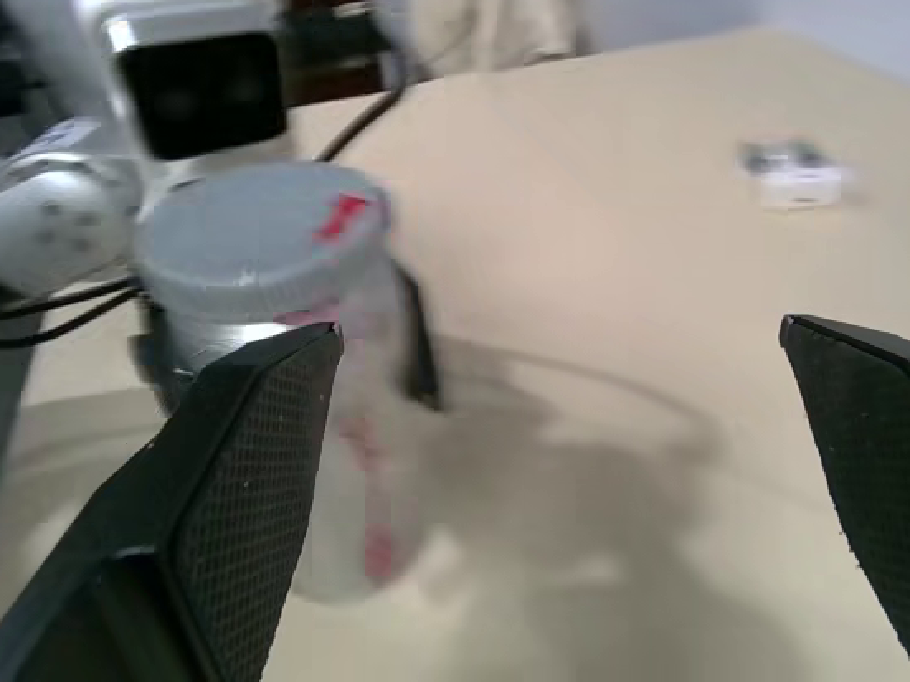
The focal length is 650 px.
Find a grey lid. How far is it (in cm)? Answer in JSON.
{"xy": [265, 243], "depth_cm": 13.8}
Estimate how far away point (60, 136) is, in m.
0.248
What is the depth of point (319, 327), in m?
0.101
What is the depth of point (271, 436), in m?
0.075
